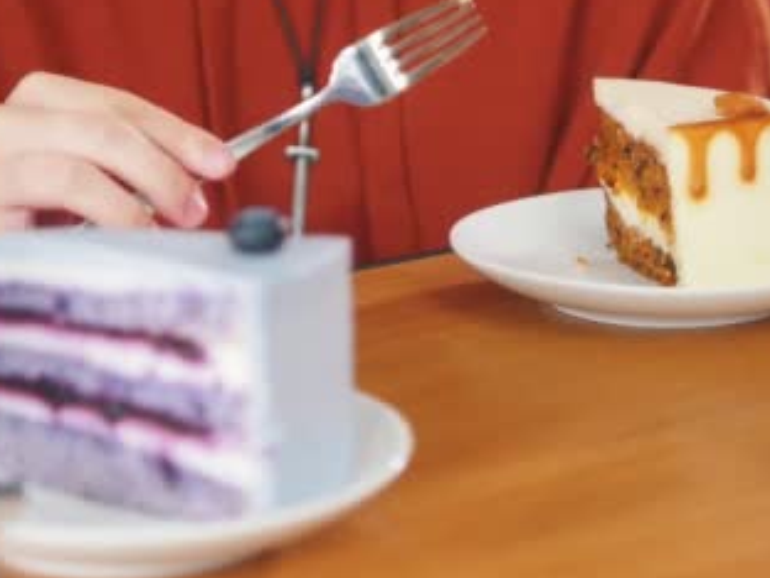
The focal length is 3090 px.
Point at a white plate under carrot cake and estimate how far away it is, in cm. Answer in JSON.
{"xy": [684, 213], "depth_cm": 106.7}
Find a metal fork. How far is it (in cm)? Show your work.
Location: (381, 65)
Edges: (230, 149), (477, 11)
Span in pixels = √((477 - 230)² + (149 - 11)²) = 283 px
Real span ≈ 10.4 cm
Distance from the camera = focal length × real span / span in pixels = 3090 × 10.4 / 283 = 113.6 cm
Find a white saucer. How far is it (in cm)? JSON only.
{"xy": [85, 527], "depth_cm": 85.0}
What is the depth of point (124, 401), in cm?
86.2
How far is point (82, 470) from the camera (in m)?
0.874
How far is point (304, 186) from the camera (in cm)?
137.1
